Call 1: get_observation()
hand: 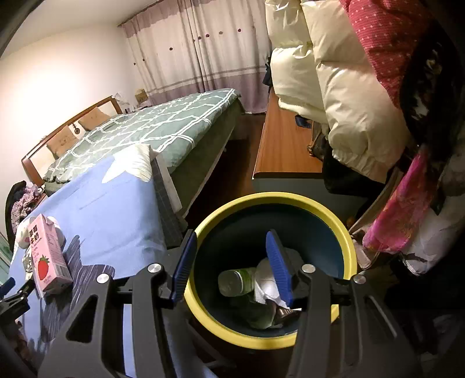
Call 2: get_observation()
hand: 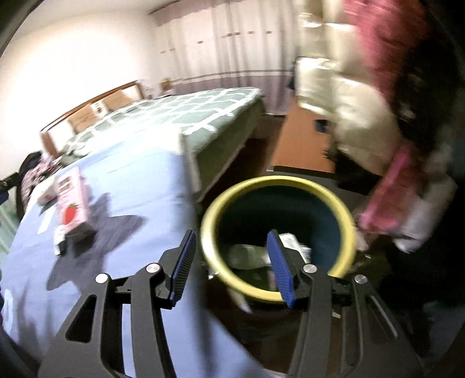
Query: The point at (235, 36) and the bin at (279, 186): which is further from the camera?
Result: The point at (235, 36).
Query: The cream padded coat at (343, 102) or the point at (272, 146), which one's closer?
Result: The cream padded coat at (343, 102).
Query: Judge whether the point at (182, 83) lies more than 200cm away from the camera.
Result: Yes.
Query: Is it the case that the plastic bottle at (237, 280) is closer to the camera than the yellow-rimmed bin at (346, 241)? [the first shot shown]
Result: No.
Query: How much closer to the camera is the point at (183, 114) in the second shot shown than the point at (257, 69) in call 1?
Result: 88.8cm.
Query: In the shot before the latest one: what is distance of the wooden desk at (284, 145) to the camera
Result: ~64.5cm.
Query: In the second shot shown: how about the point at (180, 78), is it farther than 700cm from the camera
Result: No.
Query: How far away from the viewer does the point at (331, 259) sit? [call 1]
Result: ~22.2cm.
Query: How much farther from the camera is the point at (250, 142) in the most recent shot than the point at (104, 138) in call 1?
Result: 57.0cm.
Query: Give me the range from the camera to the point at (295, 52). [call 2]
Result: ~195.2cm.
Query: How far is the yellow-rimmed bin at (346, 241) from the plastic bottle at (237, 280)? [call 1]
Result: ~18.9cm.
